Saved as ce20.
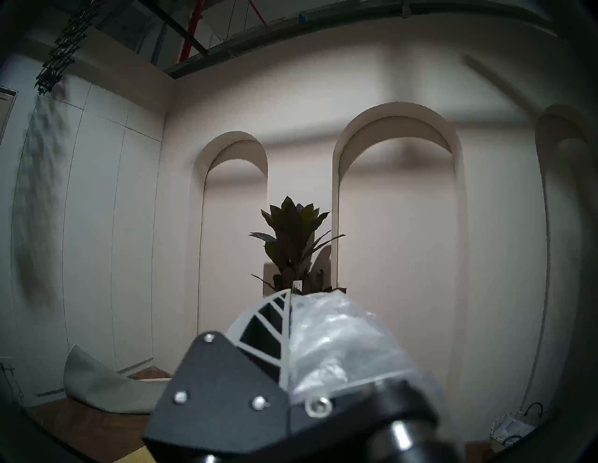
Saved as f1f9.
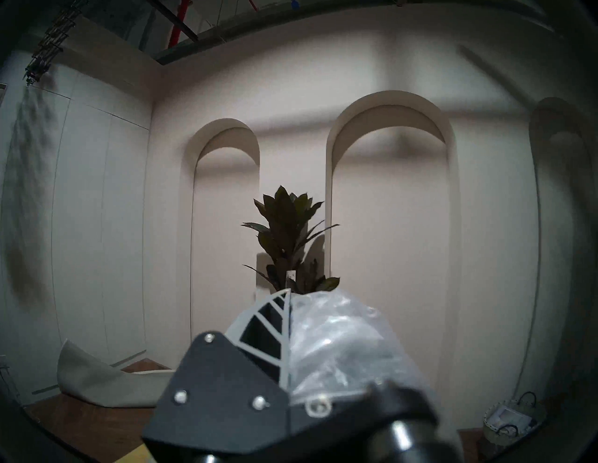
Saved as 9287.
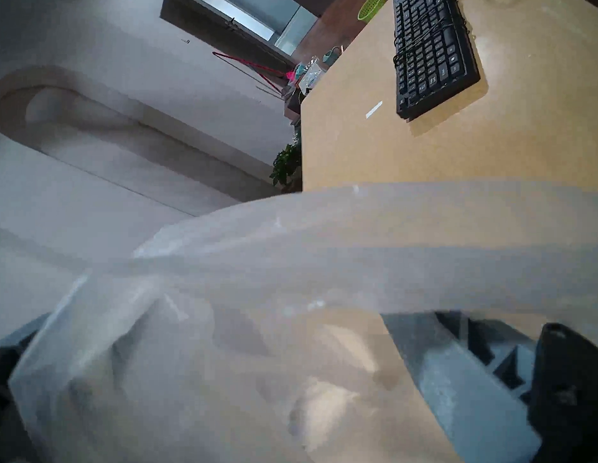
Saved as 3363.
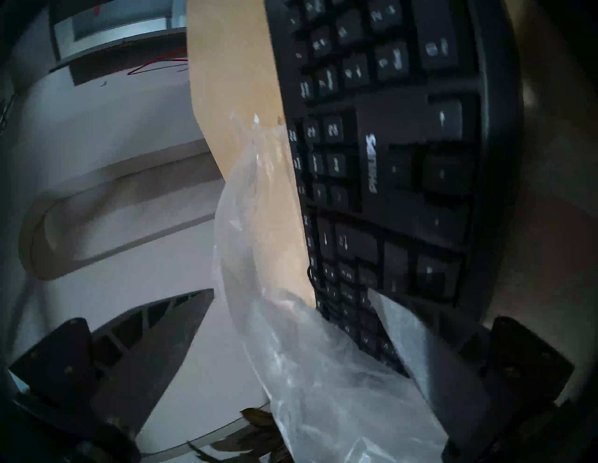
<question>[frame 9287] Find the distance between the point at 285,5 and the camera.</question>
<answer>5.32 meters</answer>
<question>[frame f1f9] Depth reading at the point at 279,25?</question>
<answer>1.64 meters</answer>
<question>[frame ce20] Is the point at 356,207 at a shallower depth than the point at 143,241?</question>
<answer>Yes</answer>
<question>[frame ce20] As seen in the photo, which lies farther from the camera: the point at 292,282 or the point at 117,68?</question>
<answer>The point at 117,68</answer>
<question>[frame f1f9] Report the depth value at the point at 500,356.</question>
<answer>1.08 meters</answer>
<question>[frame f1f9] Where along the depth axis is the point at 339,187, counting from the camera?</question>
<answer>1.64 meters</answer>
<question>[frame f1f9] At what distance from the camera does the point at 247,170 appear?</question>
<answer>1.88 meters</answer>
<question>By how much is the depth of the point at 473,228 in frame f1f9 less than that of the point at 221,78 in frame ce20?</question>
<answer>0.78 meters</answer>
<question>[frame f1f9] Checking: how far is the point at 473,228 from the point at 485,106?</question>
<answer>0.77 meters</answer>
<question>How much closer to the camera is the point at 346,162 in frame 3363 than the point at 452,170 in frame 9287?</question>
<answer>0.28 meters</answer>
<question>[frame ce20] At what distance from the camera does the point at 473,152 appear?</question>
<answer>1.19 meters</answer>
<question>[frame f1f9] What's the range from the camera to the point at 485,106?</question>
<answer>1.15 meters</answer>
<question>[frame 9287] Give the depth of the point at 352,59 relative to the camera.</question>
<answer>0.78 meters</answer>
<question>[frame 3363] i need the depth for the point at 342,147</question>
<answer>0.12 meters</answer>
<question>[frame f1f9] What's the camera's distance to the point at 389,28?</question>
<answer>1.35 meters</answer>
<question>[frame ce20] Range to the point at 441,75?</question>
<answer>1.28 meters</answer>
